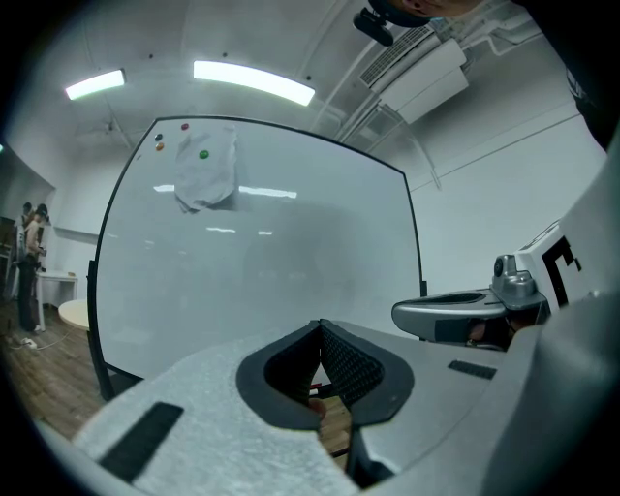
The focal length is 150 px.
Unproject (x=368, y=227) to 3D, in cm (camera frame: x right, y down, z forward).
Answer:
(20.2, -7.6, 50.2)

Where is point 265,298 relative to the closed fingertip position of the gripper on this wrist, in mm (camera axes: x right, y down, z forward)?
(-126, 76, 242)

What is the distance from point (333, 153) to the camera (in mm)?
516

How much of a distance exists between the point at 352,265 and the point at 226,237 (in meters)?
0.373

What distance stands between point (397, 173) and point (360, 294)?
2.085ft

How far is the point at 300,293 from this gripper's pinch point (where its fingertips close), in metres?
0.284

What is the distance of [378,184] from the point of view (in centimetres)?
56.7

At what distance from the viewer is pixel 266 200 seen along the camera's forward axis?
1.303 feet

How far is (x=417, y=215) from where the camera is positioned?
1.358 metres

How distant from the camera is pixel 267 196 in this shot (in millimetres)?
400

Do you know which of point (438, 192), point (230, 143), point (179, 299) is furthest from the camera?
point (438, 192)

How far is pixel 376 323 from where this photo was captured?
0.444 m

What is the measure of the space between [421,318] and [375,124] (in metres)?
2.479

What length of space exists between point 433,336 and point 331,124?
237.4cm

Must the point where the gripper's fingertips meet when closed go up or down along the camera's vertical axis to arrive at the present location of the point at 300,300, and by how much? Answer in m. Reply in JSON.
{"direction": "down", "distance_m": 0.088}

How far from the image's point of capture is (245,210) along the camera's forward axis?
14.65 inches

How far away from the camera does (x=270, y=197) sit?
1.320ft

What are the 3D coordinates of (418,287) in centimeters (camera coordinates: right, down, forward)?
(46.7, 17.1, 54.8)

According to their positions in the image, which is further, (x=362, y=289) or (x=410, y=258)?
(x=410, y=258)

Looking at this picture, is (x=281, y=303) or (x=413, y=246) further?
(x=413, y=246)

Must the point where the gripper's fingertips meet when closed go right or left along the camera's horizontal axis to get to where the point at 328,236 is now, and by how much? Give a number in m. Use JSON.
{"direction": "right", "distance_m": 0.042}

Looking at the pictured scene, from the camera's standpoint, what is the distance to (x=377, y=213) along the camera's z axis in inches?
20.90

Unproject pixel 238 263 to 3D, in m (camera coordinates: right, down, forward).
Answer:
(-0.186, 0.037, 0.345)

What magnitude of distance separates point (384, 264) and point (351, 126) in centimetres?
200.9

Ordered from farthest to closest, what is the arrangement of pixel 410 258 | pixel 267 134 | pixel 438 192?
pixel 438 192 → pixel 410 258 → pixel 267 134

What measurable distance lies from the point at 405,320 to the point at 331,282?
0.977 feet

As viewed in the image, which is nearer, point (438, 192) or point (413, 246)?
point (413, 246)
